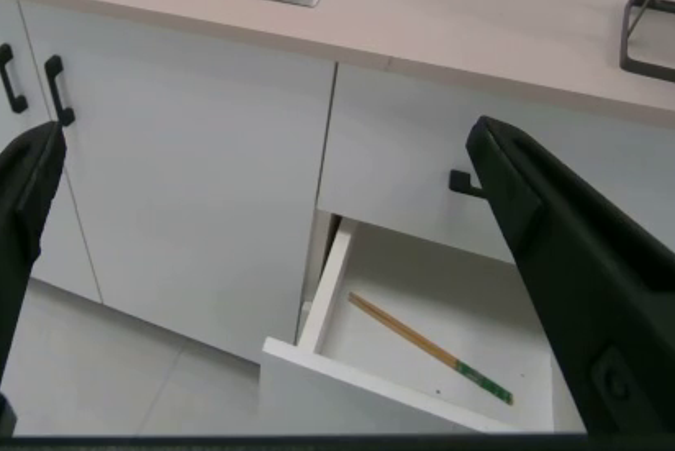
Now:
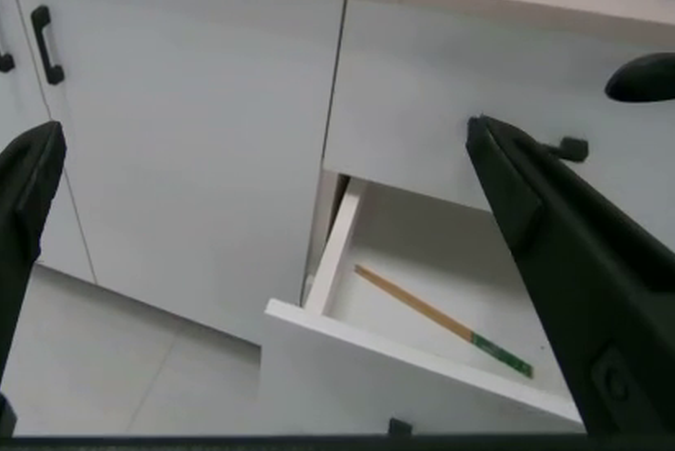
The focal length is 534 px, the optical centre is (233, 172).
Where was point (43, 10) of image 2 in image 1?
[56, 60]
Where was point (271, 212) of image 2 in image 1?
[268, 245]
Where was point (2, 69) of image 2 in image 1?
[15, 110]
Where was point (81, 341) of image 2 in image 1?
[87, 358]
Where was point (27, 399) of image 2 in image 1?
[36, 413]
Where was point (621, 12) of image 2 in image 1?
[583, 88]
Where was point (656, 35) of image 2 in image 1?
[613, 110]
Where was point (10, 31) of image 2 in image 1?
[24, 77]
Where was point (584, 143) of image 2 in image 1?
hidden
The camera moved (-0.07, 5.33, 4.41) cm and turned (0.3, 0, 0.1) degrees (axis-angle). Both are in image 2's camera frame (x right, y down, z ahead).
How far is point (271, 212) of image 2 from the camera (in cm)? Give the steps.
Match in image 1: (268, 245)
Lens distortion: small
With the camera's turn undone = (268, 245) rotated by (-0.3, 0, -0.1) degrees = (268, 248)
Shift in y = 248 - 212 = 36 px
Pixels from centre = 248 - 172 = 76 px
Depth = (focal length · move down - pixels from centre · move ahead) / shift = (534 · 5.33 - 76 · 4.41) / 36 = (2846.22 - 335.16) / 36 = 2511.06 / 36 = 69.8 cm
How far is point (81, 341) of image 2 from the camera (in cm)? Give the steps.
Match in image 1: (87, 358)
Lens distortion: small
With the camera's turn undone = (87, 358) rotated by (-0.3, 0, -0.1) degrees = (87, 361)
Shift in y = 361 - 341 = 20 px
Pixels from centre = 361 - 172 = 189 px
Depth = (focal length · move down - pixels from centre · move ahead) / shift = (534 · 5.33 - 189 · 4.41) / 20 = (2846.22 - 833.49) / 20 = 2012.73 / 20 = 100.6 cm
